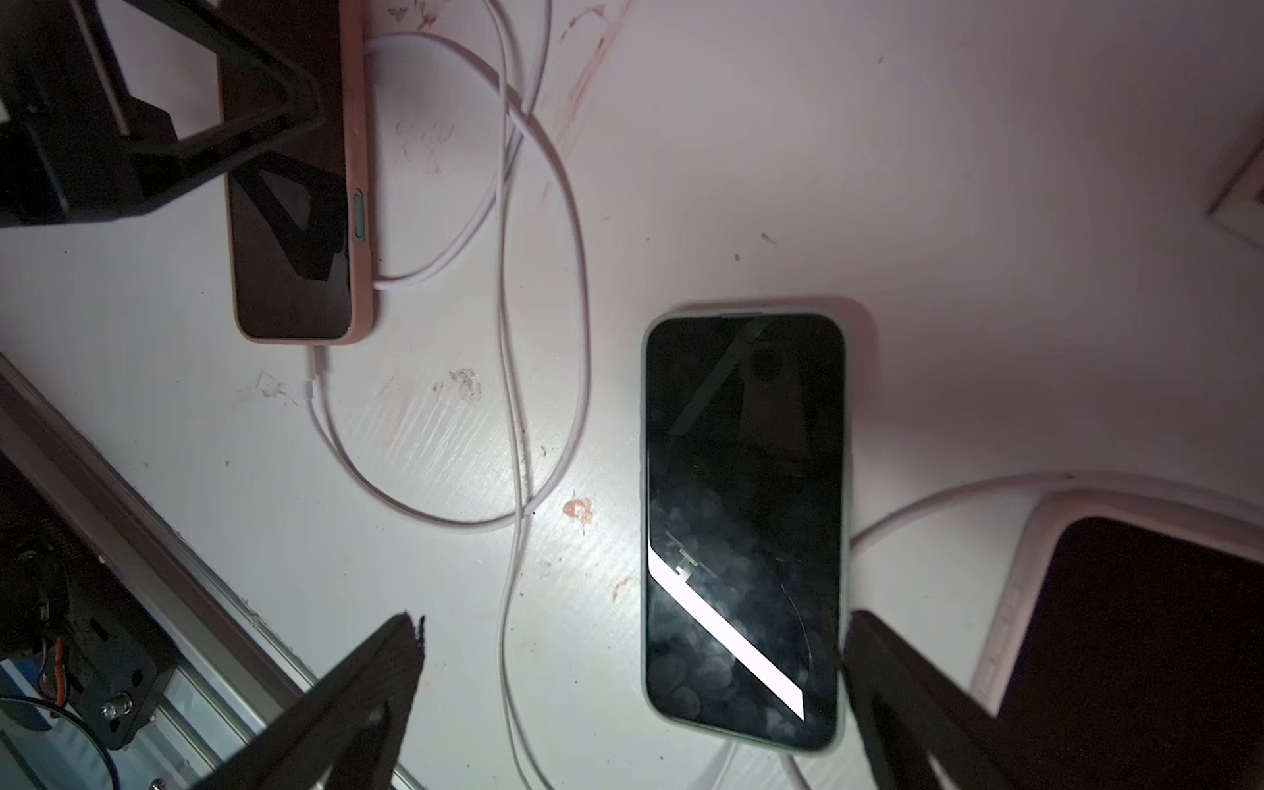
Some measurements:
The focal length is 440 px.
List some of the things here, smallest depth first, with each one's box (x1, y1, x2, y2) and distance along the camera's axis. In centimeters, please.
smartphone: [643, 312, 848, 751]; 16.0 cm
white charging cable: [374, 0, 552, 290]; 18.2 cm
smartphone: [219, 0, 373, 344]; 19.7 cm

